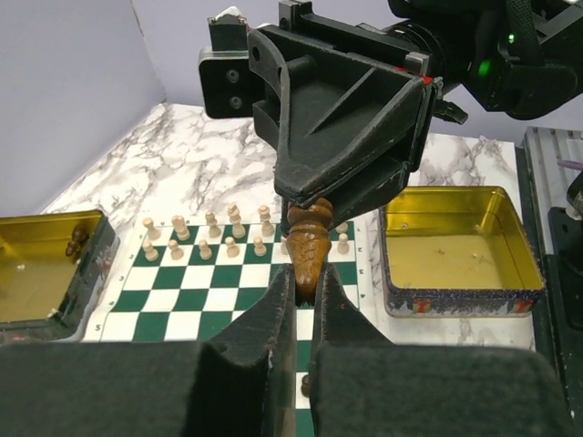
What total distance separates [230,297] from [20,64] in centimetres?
45.3

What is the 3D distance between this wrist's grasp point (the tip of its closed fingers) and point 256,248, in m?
0.388

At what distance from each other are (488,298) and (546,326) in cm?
8.6

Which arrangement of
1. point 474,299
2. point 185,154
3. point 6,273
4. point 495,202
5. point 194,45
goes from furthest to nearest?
point 194,45 → point 185,154 → point 6,273 → point 495,202 → point 474,299

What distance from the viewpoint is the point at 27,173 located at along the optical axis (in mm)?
632

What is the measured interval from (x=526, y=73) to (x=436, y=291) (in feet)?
0.800

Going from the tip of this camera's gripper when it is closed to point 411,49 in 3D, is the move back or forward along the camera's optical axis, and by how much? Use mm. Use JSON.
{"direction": "forward", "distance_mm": 30}

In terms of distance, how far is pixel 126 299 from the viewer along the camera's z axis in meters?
0.505

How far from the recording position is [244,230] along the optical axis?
1.851ft

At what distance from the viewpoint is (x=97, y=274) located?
51.6cm

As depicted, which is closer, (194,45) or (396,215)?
(396,215)

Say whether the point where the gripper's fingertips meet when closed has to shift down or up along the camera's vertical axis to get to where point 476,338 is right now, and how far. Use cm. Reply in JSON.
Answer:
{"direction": "down", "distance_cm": 11.3}

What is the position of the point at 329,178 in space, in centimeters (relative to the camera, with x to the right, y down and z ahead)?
(1.4, -1.4, 14.5)

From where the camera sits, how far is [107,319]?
1.594 feet

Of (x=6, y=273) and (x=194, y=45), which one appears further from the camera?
(x=194, y=45)

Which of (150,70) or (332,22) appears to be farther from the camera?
(150,70)

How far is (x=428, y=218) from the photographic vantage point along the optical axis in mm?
547

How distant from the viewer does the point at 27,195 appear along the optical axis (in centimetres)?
63.7

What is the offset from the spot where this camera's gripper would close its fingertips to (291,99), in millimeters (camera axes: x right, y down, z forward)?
(-7, -75, 34)

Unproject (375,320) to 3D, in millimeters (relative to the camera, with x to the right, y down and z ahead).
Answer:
(97, 118, 445)

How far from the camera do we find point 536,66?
22.9cm

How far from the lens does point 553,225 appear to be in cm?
50.9

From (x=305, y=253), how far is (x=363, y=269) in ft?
1.244

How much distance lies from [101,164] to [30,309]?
0.993 feet

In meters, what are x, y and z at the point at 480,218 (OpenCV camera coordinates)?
(0.267, 0.001, 0.534)

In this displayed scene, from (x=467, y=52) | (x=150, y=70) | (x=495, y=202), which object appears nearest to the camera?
(x=467, y=52)

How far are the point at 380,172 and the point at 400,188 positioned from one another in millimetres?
24
